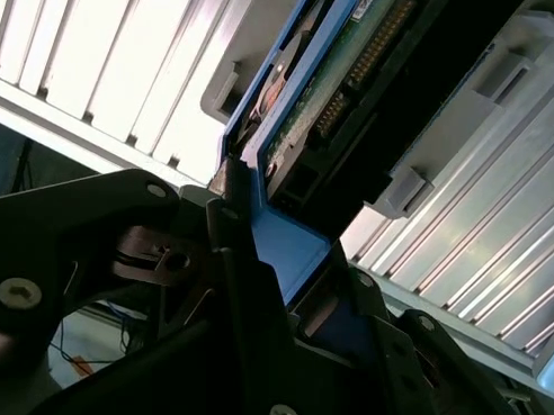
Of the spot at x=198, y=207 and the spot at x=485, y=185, the spot at x=198, y=207 is higher.
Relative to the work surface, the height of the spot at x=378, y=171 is 25.4 centimetres.
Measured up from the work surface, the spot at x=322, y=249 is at 25.8 centimetres.
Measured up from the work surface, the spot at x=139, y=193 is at 27.4 centimetres.
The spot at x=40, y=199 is 28.9 centimetres above the work surface.
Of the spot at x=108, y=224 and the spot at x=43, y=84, the spot at x=108, y=224 is higher.
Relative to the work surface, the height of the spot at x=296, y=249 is 25.7 centimetres.
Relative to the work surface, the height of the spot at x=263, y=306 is 30.2 centimetres.
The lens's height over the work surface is 37.0 centimetres.
